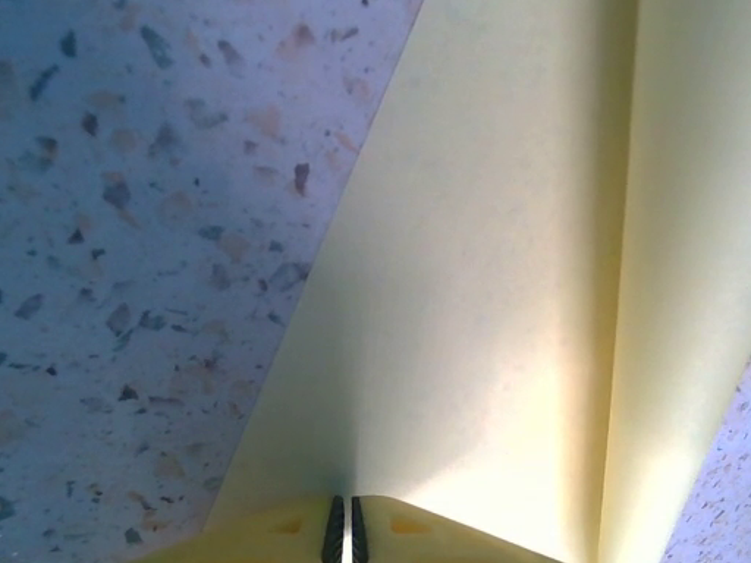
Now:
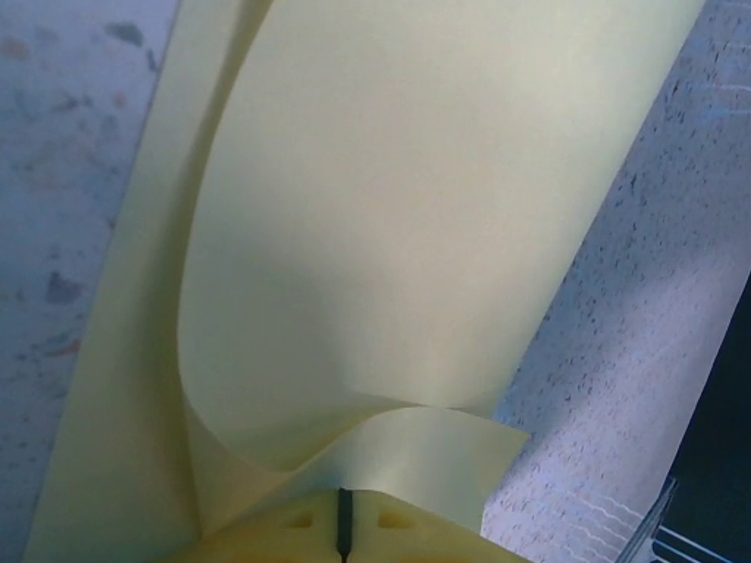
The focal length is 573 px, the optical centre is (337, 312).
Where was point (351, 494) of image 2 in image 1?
on the gripper
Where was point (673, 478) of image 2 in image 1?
out of view
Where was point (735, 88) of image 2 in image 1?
out of view
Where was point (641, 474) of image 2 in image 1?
out of view
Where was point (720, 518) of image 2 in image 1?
out of view
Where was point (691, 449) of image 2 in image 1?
out of view
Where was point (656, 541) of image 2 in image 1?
out of view
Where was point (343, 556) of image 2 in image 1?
on the gripper
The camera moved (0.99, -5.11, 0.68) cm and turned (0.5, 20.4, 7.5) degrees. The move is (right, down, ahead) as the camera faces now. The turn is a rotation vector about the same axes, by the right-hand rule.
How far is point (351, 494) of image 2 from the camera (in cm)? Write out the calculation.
Match in image 1: it moves with the camera, so can't triangulate
Depth by eye ≈ 8.6 cm
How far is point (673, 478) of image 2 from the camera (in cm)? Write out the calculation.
Match in image 1: out of view, so can't triangulate
Depth by eye ≈ 59.2 cm
